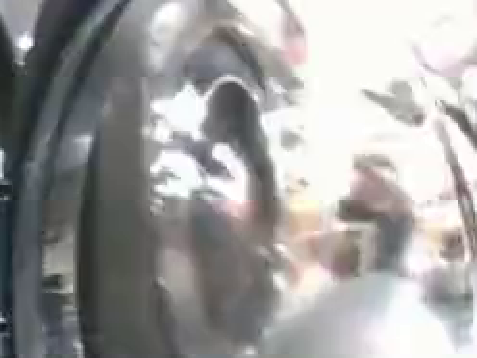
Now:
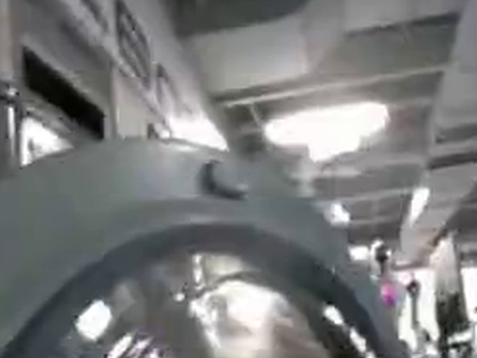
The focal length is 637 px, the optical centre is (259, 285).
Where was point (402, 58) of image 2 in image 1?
out of view
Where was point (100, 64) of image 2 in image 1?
out of view
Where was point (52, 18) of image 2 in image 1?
out of view
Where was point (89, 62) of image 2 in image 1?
out of view
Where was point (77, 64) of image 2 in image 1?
out of view
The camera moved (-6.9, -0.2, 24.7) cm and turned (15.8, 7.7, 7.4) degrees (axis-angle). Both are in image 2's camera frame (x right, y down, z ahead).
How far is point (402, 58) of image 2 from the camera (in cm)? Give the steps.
In image 1: out of view, so can't triangulate
Depth by eye ≈ 611.4 cm
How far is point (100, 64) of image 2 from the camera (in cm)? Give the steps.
In image 1: out of view, so can't triangulate
Depth by eye ≈ 64.5 cm
